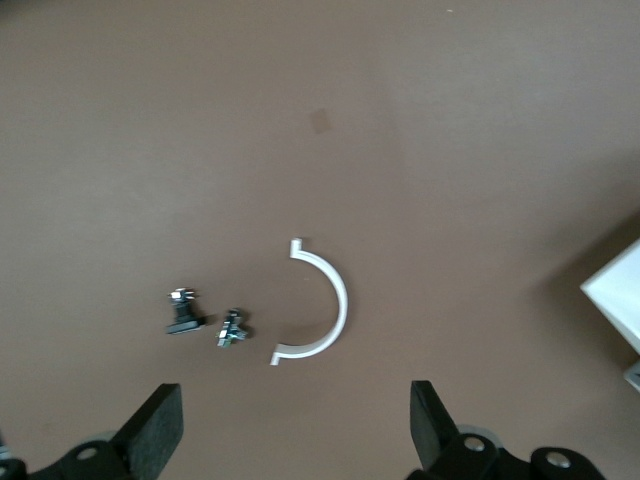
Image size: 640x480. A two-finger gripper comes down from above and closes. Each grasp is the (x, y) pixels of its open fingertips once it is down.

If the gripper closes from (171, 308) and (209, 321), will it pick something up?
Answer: Yes

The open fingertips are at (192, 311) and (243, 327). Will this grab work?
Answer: No

